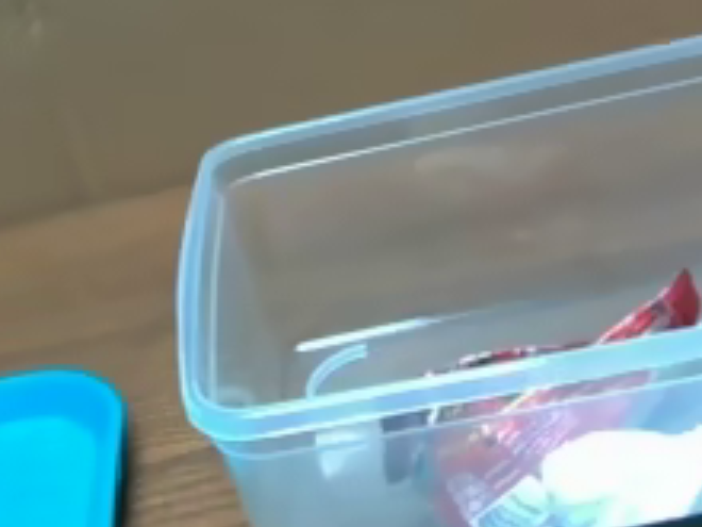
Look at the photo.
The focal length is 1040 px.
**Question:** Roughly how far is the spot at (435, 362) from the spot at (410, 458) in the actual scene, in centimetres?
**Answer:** 16.1 cm

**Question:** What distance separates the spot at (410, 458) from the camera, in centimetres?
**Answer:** 27.3 cm

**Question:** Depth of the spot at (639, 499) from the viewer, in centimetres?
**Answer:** 29.5 cm

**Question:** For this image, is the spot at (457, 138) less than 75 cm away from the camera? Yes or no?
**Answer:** Yes

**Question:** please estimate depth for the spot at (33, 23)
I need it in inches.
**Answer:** 22.9 in

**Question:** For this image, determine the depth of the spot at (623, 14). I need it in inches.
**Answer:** 23.9 in

